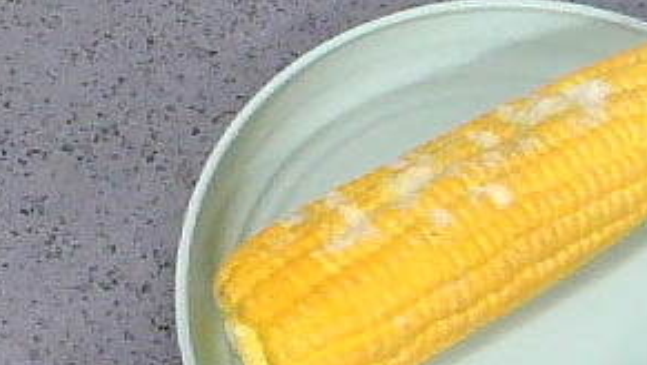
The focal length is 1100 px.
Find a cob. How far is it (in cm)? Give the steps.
Position in the image: (505, 212)
Opposite edges: (477, 118), (566, 275)
Span in pixels = √((566 − 477)² + (275 − 118)²) = 180 px
True span ≈ 4.7 cm
Depth = focal length × true span / span in pixels = 1100 × 4.7 / 180 = 28.7 cm
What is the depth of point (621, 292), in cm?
30.7
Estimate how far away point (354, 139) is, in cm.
31.7
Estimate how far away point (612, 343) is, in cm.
30.2
